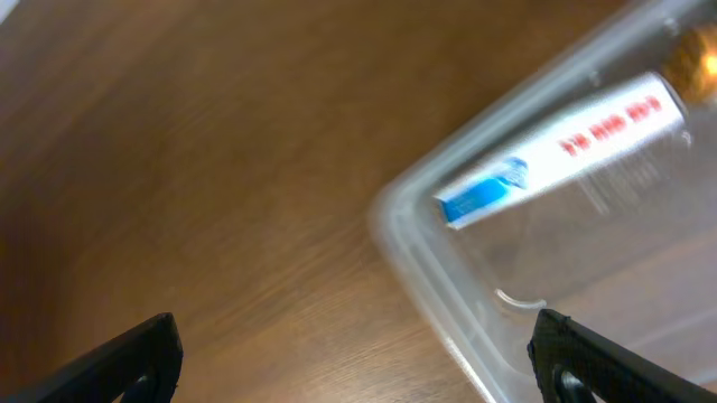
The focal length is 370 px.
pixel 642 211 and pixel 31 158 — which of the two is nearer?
pixel 642 211

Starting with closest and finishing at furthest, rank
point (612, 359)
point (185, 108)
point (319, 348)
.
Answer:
point (612, 359) → point (319, 348) → point (185, 108)

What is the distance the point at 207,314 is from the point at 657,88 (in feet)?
1.211

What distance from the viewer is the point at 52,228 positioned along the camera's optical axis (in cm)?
40.3

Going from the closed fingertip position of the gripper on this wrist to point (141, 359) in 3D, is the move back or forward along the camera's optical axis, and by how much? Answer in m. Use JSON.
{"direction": "back", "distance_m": 0.017}

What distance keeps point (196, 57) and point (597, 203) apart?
34.4cm

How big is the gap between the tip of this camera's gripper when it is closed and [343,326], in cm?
21.3

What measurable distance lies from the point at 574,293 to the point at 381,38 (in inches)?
8.97

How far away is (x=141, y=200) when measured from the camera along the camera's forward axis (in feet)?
1.177

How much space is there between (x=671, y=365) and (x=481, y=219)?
0.482 feet

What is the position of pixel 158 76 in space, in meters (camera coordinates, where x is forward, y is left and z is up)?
(0.344, 0.192, 0.120)

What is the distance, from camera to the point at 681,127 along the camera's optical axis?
0.219m

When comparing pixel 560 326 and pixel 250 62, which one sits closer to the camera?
pixel 560 326

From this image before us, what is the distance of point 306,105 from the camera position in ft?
0.975

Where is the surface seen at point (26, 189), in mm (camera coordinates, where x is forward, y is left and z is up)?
(413, 383, 15)

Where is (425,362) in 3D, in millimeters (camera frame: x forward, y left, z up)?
(278, -50, -122)

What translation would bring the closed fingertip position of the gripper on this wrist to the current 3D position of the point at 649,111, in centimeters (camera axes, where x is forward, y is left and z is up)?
(8.5, -14.5, 8.0)

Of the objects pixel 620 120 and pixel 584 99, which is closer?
pixel 620 120

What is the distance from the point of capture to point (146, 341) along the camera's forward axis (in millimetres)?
80

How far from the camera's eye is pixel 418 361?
279mm

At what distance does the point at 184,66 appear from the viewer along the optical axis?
0.334 metres

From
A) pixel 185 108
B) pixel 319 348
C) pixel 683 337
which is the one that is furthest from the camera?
pixel 185 108

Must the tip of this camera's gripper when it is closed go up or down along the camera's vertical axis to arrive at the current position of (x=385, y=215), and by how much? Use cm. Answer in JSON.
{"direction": "up", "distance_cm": 2.4}

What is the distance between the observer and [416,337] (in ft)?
0.914

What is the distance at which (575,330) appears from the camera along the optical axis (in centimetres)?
7.9

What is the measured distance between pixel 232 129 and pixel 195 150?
1.77 inches

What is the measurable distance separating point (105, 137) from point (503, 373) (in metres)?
0.425
